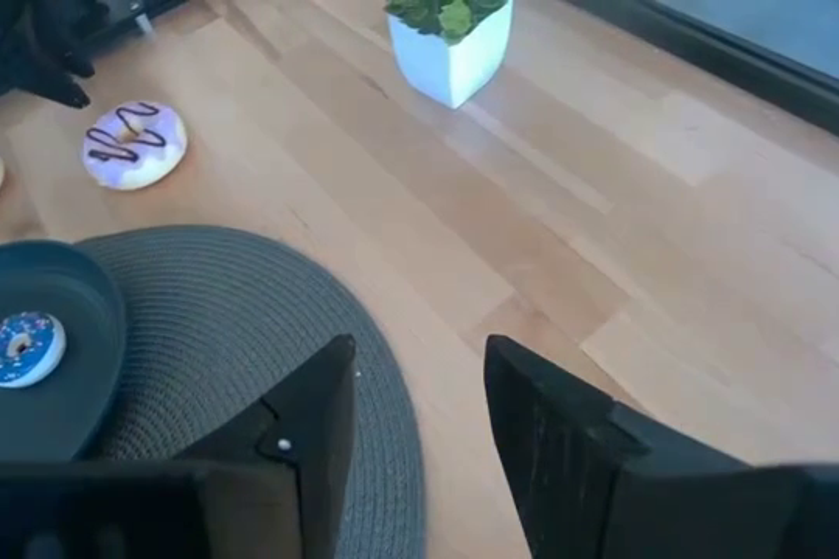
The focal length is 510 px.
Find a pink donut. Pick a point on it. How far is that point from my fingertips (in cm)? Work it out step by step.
Where the fingertips would meet: at (430, 366), depth ≈ 10.9 cm
Pink donut: at (135, 142), depth ≈ 39.6 cm
Forward = object depth − fingertip depth = 39.6 − 10.9 = 28.7 cm
Right of the fingertips ≈ -20.4 cm
Down from the fingertips ≈ -12.8 cm
Total distance = √(forward² + right² + down²) = √(28.7² + (-20.4)² + (-12.8)²) = 37.5 cm
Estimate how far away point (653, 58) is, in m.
0.398
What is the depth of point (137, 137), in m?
0.398
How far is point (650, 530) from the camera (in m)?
0.053
